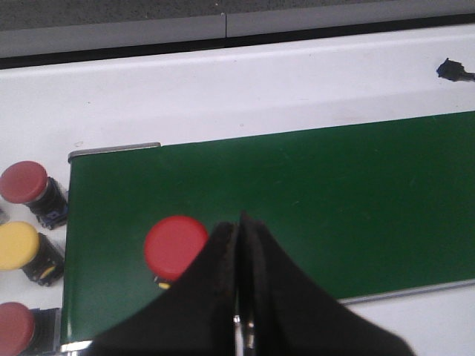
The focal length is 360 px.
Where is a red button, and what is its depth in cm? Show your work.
Pixel: (176, 245)
Opposite edges: (149, 268), (197, 220)
Size in pixels = sqrt((197 - 149)^2 + (268 - 220)^2) = 68 px
Real size ≈ 4.3 cm
Depth = focal length * real size / size in pixels = 360 * 4.3 / 68 = 22.8 cm
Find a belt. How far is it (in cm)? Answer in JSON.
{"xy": [356, 201], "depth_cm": 30.6}
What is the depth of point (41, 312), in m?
0.287
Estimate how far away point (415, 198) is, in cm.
30.9
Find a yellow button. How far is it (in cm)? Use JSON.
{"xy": [18, 248], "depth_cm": 27.5}
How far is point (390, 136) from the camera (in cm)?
33.4
